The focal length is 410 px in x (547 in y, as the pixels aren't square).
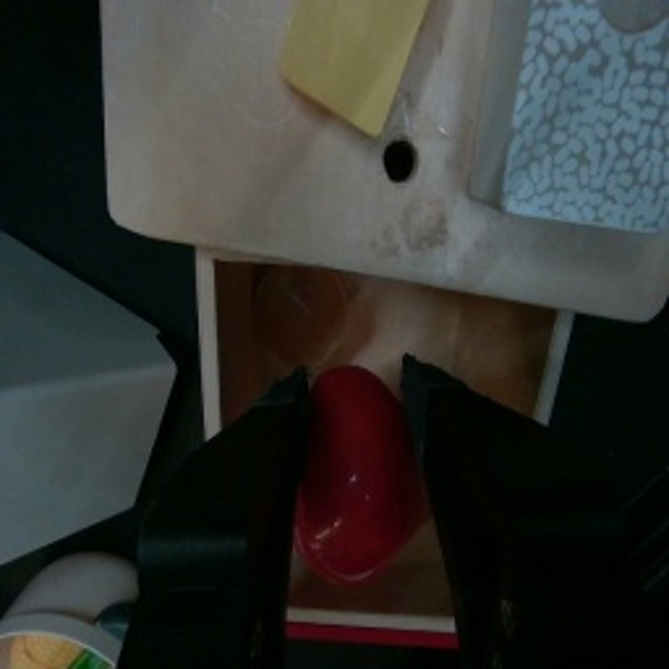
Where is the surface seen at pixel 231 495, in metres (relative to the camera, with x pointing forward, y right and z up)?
(0.075, -0.019, -0.022)

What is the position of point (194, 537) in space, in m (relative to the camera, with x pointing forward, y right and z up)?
(0.070, -0.024, -0.026)

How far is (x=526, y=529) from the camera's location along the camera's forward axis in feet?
0.230

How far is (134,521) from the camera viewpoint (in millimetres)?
253

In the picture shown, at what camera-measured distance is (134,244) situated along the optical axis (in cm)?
21.6

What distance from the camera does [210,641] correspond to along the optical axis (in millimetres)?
65

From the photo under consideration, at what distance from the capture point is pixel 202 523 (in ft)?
0.233

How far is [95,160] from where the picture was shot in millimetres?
208

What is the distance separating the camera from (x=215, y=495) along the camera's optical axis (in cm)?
7.5

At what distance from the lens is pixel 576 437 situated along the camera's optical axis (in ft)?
0.785

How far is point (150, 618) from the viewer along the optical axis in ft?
0.220

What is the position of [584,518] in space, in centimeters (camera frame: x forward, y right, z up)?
(7.0, 4.3, -2.4)
